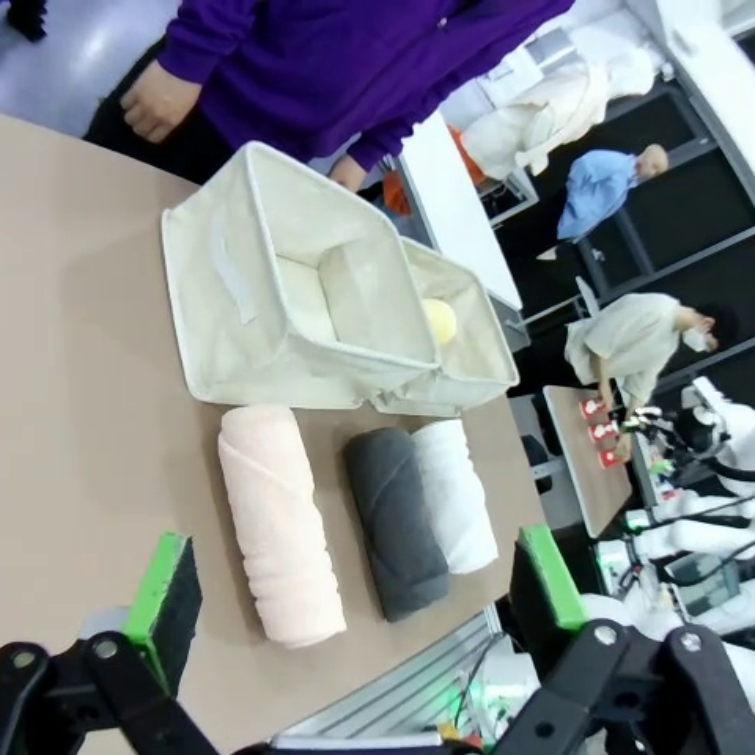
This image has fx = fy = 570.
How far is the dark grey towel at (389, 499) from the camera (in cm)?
64.4
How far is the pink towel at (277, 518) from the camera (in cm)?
50.2
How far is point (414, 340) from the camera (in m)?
0.70
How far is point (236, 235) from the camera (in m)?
0.51
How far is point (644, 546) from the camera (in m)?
1.90
